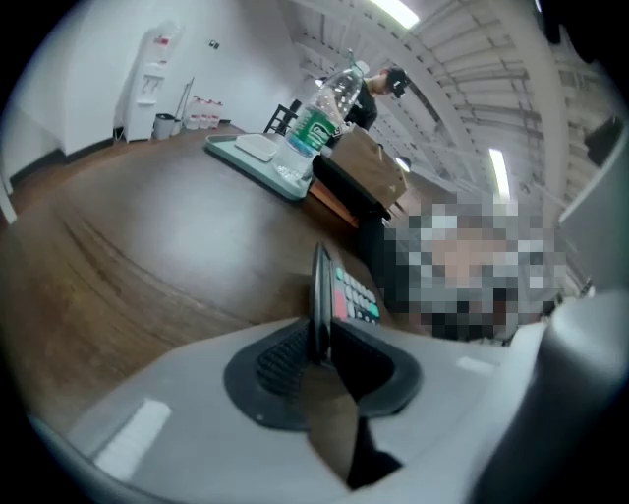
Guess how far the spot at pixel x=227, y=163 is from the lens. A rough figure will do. About 239 millimetres
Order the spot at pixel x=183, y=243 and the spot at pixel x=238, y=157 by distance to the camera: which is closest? The spot at pixel x=183, y=243
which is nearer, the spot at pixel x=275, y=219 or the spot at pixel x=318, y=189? The spot at pixel x=275, y=219
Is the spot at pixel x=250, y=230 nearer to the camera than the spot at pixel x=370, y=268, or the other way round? The spot at pixel x=250, y=230
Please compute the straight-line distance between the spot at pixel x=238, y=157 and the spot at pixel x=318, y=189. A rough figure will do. About 210 millimetres
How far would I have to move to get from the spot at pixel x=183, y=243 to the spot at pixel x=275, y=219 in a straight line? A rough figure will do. About 136 millimetres
